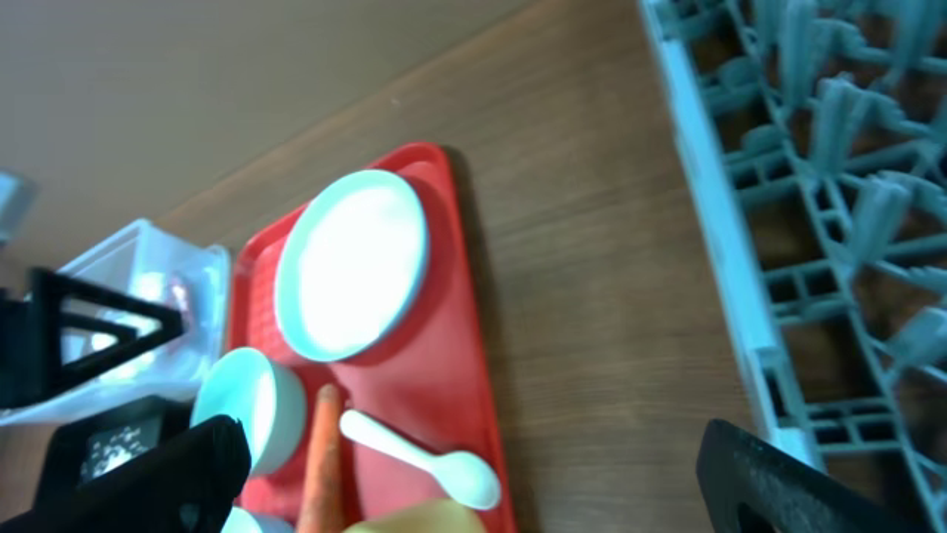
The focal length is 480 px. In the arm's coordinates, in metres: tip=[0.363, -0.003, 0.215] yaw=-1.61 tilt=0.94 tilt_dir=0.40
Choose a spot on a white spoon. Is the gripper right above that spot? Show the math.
White spoon: pixel (465, 475)
Spot straight below the gripper: (665, 455)
Error right in the image ~ -0.127 m
Error up in the image ~ -0.013 m
Image right, in the arm's axes = (cos(yaw), sin(yaw)) = (cos(-1.61), sin(-1.61)) = (-0.039, -0.999)
Image up, in the arm's axes = (-sin(yaw), cos(yaw)) = (0.999, -0.039)
Move = error right * image right + error up * image up = -0.127 * (-0.039, -0.999) + (-0.013) * (0.999, -0.039) = (-0.008, 0.127) m
Target = tip + move = (0.363, -0.003) + (-0.008, 0.127) = (0.355, 0.124) m
Distance to move = sqrt((-0.008)**2 + 0.127**2) = 0.127 m
Lined up (within 0.02 m)? 0.127 >= 0.02, so no
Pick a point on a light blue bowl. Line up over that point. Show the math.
Light blue bowl: pixel (357, 242)
Spot straight below the gripper: (665, 455)
Error right in the image ~ -0.258 m
Error up in the image ~ 0.193 m
Image right, in the arm's axes = (cos(yaw), sin(yaw)) = (cos(-1.61), sin(-1.61)) = (-0.039, -0.999)
Image up, in the arm's axes = (-sin(yaw), cos(yaw)) = (0.999, -0.039)
Move = error right * image right + error up * image up = -0.258 * (-0.039, -0.999) + 0.193 * (0.999, -0.039) = (0.203, 0.250) m
Target = tip + move = (0.363, -0.003) + (0.203, 0.250) = (0.566, 0.247) m
Distance to move = sqrt(0.203**2 + 0.250**2) = 0.322 m
Lined up to begin with (within 0.02 m)? 0.322 >= 0.02, so no
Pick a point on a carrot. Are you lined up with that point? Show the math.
Carrot: pixel (320, 511)
Spot straight below the gripper: (665, 455)
Error right in the image ~ -0.246 m
Error up in the image ~ -0.040 m
Image right, in the arm's axes = (cos(yaw), sin(yaw)) = (cos(-1.61), sin(-1.61)) = (-0.039, -0.999)
Image up, in the arm's axes = (-sin(yaw), cos(yaw)) = (0.999, -0.039)
Move = error right * image right + error up * image up = -0.246 * (-0.039, -0.999) + (-0.040) * (0.999, -0.039) = (-0.030, 0.247) m
Target = tip + move = (0.363, -0.003) + (-0.030, 0.247) = (0.333, 0.244) m
Distance to move = sqrt((-0.030)**2 + 0.247**2) = 0.249 m
Lined up (within 0.02 m)? 0.249 >= 0.02, so no
